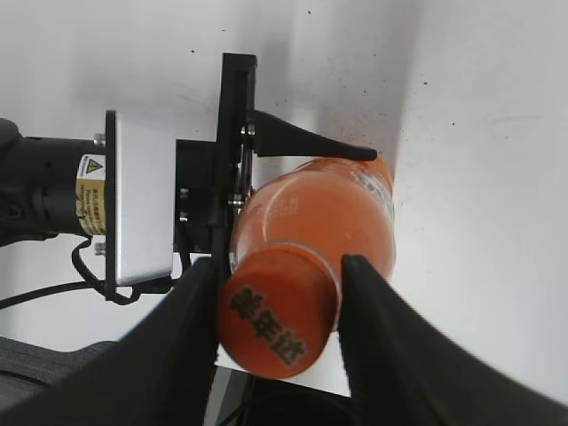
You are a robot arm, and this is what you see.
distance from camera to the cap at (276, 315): 0.101 meters
